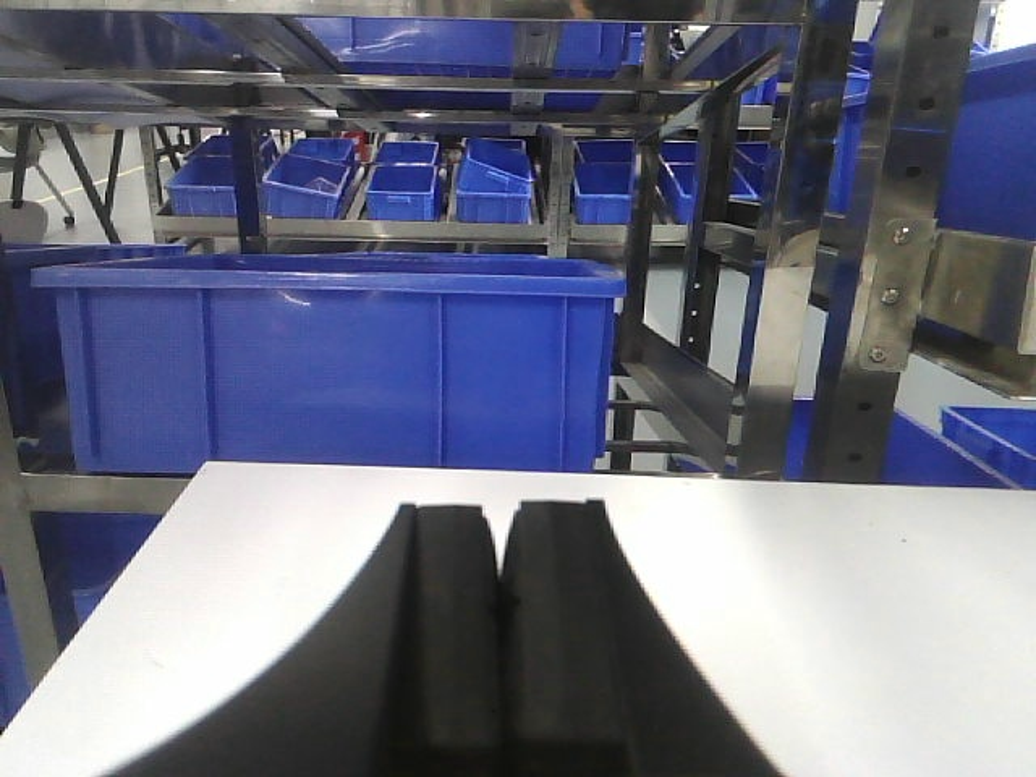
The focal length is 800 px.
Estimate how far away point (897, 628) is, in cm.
43.0
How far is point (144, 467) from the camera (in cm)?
66.2
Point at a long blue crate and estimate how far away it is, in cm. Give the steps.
Pixel: (324, 366)
Opposite edges: (64, 366), (610, 361)
Span in pixels = sqrt((610 - 64)**2 + (366 - 361)**2) = 546 px
Real span ~ 43.9 cm
Distance from the camera = focal length * real span / span in pixels = 800 * 43.9 / 546 = 64.3 cm
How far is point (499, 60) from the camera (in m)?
0.952
